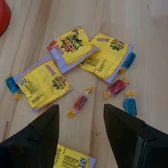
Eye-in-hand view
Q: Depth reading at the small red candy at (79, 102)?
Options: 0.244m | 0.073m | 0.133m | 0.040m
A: 0.244m
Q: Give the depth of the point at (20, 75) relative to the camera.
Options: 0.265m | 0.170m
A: 0.265m
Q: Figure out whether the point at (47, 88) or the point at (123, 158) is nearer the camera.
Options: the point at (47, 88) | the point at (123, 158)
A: the point at (123, 158)
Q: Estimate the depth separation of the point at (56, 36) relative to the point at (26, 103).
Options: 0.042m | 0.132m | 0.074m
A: 0.042m
